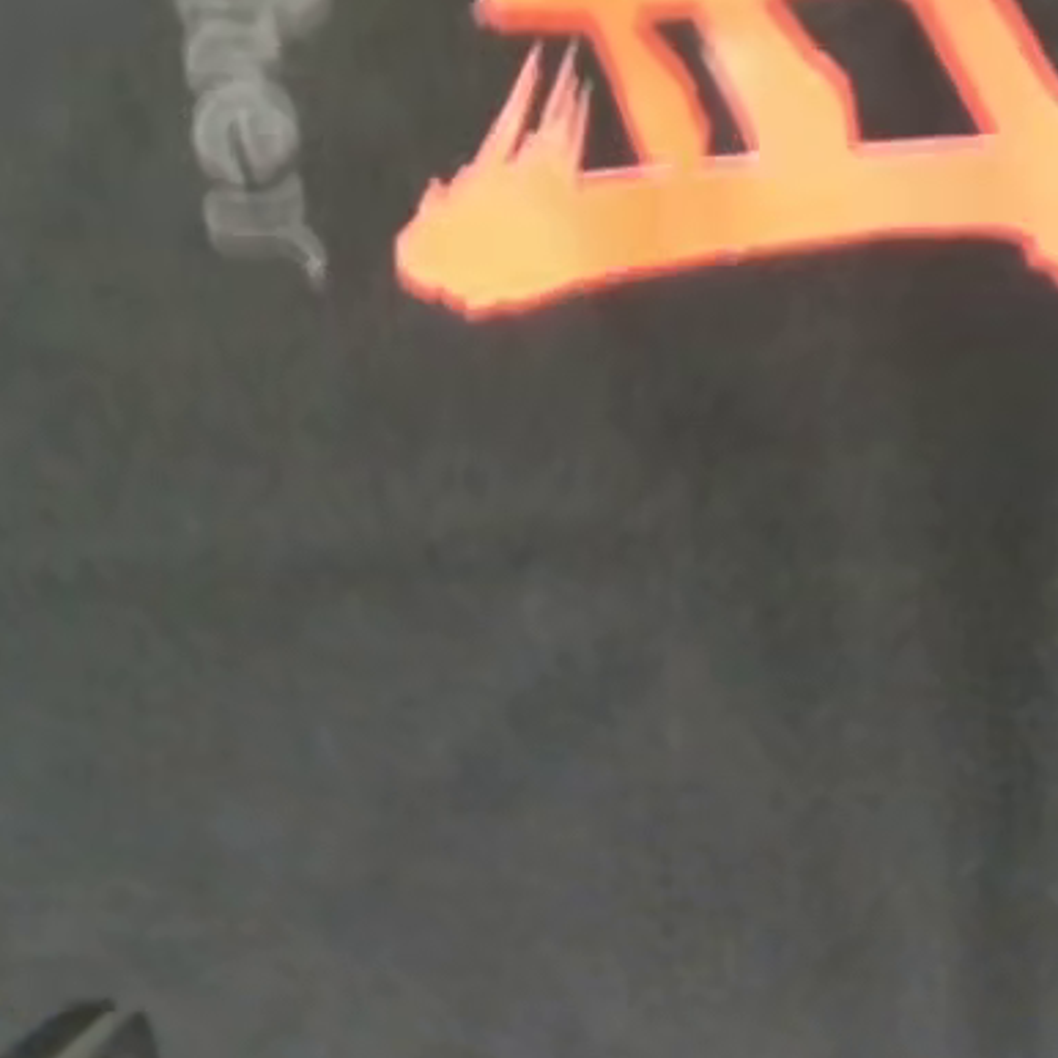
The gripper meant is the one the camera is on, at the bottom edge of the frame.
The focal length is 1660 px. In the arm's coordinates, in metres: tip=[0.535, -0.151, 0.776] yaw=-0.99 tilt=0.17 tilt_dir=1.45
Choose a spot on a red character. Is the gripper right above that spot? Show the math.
Red character: at (760, 152)
Where the gripper would land: (833, 806)
Gap right in the picture ~ -0.008 m
Gap up in the picture ~ 0.060 m
Picture right, in the arm's axes = (cos(yaw), sin(yaw)) = (cos(-0.99), sin(-0.99)) = (0.549, -0.836)
Picture up, in the arm's axes = (-sin(yaw), cos(yaw)) = (0.836, 0.549)
Move = gap right * picture right + gap up * picture up = -0.008 * (0.549, -0.836) + 0.060 * (0.836, 0.549) = (0.046, 0.040) m
Target = tip + move = (0.535, -0.151) + (0.046, 0.040) = (0.581, -0.111) m
Distance to move = sqrt(0.046**2 + 0.040**2) = 0.061 m
Lined up (within 0.02 m)? 0.061 >= 0.02, so no
